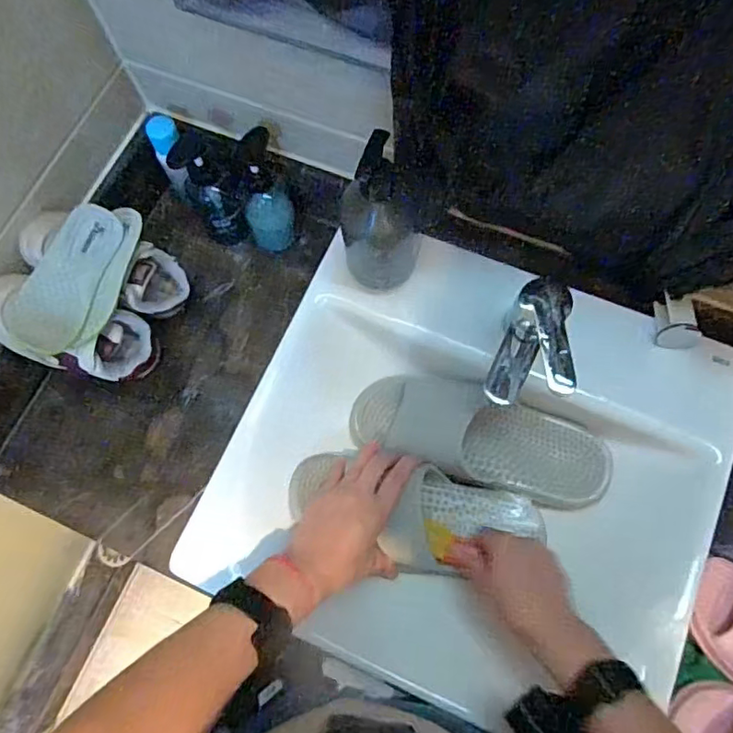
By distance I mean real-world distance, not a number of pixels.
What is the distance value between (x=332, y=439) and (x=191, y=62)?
1.456ft

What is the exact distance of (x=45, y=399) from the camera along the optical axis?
2.300 ft

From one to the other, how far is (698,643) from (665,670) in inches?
4.48

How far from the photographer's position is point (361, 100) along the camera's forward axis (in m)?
0.537

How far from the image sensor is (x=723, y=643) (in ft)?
1.883

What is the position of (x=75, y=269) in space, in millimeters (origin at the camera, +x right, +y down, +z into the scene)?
(-318, -106, 622)

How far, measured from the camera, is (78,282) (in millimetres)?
623

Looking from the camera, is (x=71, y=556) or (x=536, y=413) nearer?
(x=536, y=413)

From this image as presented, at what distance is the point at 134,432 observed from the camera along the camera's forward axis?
698 millimetres

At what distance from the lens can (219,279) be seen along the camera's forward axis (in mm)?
752

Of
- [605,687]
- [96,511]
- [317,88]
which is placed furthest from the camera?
[96,511]

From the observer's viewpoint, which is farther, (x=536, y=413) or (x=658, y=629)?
(x=536, y=413)

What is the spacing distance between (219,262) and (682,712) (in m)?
0.719

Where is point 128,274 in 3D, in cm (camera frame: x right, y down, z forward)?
(-26.6, -10.2, 63.6)

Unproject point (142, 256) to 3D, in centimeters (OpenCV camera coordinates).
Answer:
(-25.5, -12.5, 64.7)

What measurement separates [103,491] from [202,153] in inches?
16.22

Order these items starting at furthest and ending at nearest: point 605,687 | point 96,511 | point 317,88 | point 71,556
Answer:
point 71,556
point 96,511
point 317,88
point 605,687

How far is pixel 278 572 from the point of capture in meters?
0.430

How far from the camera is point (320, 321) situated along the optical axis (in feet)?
1.942

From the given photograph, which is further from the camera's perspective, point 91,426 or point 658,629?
point 91,426

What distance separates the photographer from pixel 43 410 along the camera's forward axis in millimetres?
700

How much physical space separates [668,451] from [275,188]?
1.735 feet

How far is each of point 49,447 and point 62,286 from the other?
205mm
